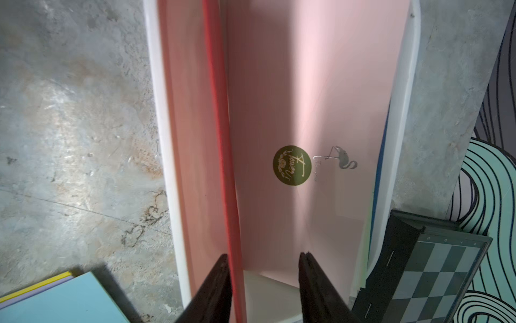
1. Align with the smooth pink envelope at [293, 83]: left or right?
right
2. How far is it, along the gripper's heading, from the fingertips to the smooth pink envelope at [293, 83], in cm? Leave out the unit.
6.9
